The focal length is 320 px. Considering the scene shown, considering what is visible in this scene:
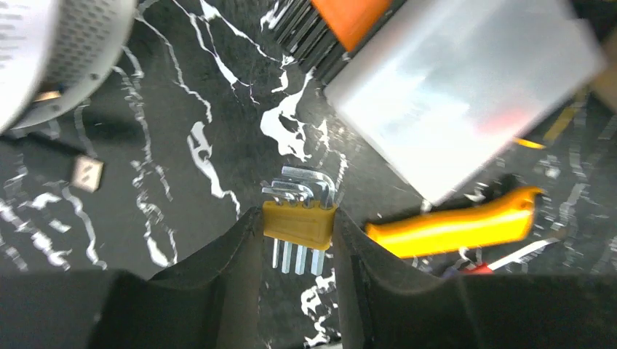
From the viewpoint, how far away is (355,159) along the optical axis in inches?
8.13

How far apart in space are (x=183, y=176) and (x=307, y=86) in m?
0.10

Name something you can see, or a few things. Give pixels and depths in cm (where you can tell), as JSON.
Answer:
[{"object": "grey spool", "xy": [51, 51]}, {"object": "mat", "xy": [218, 109], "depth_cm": 18.4}]

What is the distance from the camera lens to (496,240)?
0.22 meters

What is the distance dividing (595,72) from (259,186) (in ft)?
0.62

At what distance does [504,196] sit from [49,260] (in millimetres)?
325

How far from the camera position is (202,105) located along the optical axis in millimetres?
182

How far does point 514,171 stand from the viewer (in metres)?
0.22

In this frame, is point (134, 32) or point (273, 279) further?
point (273, 279)

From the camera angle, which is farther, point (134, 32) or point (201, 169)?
point (201, 169)

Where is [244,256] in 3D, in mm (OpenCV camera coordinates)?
(-17, 23, 91)

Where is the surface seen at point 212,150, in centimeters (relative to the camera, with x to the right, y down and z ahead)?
(-5.6, -1.7, 19.5)

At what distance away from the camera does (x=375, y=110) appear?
15.0 centimetres

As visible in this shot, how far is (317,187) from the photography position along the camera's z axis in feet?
0.46

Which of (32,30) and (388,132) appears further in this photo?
(388,132)

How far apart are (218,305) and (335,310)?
8.92 inches

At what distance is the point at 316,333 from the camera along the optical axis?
0.914 ft

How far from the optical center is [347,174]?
211 millimetres
